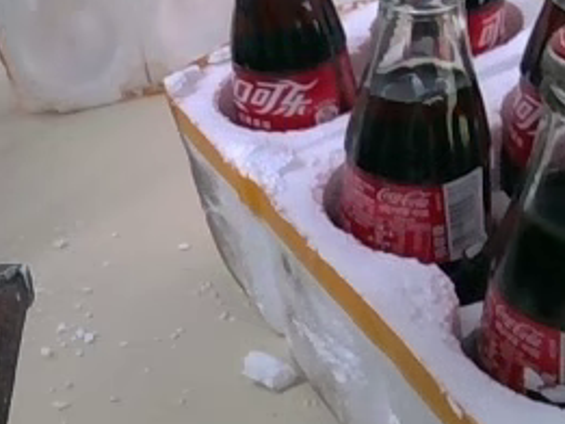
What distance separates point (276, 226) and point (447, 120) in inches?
2.84

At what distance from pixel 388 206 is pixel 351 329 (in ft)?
0.14

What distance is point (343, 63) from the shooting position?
1.139ft

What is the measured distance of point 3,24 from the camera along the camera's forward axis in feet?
1.69

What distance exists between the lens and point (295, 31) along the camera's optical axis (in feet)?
1.09

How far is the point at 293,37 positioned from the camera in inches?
13.15

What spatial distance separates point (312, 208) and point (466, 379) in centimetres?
9.1

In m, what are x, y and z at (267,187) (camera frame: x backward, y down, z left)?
(-0.306, -0.009, 0.006)

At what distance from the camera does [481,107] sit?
0.918 ft

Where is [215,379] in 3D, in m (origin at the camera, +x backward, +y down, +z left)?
(-0.372, 0.074, 0.030)

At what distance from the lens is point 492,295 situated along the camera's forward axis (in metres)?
0.25

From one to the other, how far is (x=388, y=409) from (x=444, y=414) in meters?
0.06

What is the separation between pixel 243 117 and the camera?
35.0 centimetres

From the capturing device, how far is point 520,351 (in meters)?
0.24

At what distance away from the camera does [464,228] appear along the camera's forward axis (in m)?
0.28

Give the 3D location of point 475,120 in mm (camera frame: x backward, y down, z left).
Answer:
(-275, -29, -60)

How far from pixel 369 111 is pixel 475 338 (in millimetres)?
78
